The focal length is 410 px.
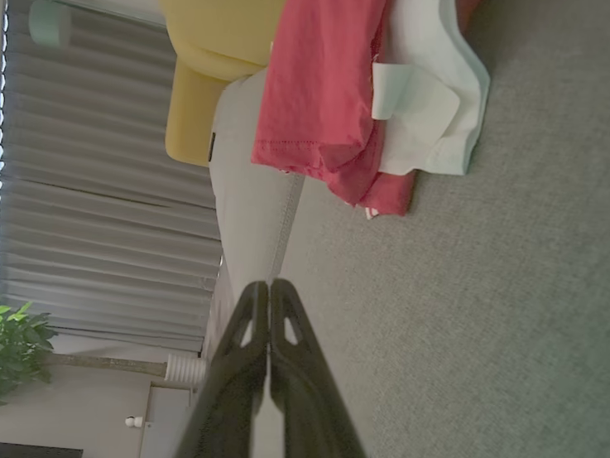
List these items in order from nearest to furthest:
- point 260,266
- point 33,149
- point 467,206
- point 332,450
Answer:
point 332,450
point 467,206
point 260,266
point 33,149

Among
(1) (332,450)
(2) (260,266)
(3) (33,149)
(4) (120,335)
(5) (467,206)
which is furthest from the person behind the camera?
(4) (120,335)

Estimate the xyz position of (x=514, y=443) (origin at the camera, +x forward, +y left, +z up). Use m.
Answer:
(0.140, -0.071, -0.073)

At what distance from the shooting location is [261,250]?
70.3cm

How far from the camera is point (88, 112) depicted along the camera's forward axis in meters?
3.414

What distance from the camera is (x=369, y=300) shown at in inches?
9.29

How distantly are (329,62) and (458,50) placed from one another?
0.084 meters

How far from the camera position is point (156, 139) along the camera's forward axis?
3606mm

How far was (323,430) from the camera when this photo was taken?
0.061 m

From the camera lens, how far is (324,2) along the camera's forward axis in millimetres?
233

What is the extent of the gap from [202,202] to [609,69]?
387.8cm

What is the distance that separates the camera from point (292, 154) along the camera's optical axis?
288 mm

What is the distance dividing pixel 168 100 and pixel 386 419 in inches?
148.29

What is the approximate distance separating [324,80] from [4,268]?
4440mm

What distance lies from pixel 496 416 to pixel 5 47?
164.26 inches

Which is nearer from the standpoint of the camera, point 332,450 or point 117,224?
point 332,450

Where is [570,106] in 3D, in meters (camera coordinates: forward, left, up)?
(0.149, -0.090, 0.041)

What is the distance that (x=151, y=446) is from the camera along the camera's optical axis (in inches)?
97.24

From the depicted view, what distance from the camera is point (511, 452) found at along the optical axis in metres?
0.140

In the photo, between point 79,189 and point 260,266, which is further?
point 79,189

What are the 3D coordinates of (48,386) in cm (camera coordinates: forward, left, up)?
(317.1, 218.5, -133.7)

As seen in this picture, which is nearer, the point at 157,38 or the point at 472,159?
the point at 472,159

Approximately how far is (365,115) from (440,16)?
2.28 inches
